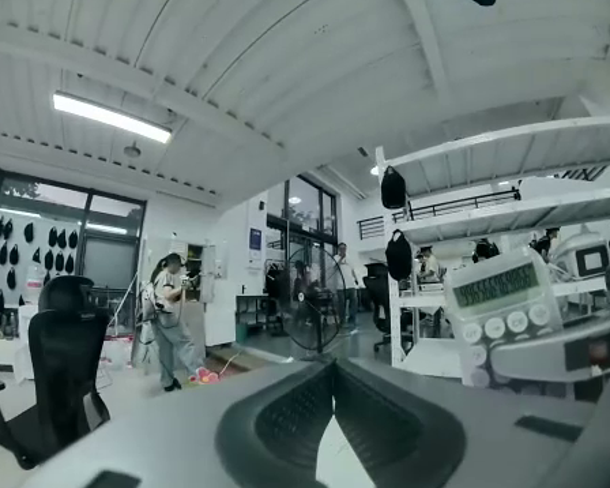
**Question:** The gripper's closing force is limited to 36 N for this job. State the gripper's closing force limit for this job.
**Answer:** The closing force limit is 36 N.

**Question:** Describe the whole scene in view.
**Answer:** A wide-angle view shows a bright, white-walled workspace with large windows, metal shelving and several people in the background. A black office chair stands on the left, and dark bag-like items hang on the wall and from the shelving. Two dark, perforated gripper fingers are in the foreground at the bottom.

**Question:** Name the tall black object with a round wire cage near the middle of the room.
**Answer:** It is a standing fan.

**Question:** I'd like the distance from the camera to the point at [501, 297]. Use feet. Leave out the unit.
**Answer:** 0.4

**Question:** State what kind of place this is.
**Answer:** It is an indoor workshop or lab-like workspace with a high ceiling.

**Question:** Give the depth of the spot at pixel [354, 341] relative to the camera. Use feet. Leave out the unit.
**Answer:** 9.2

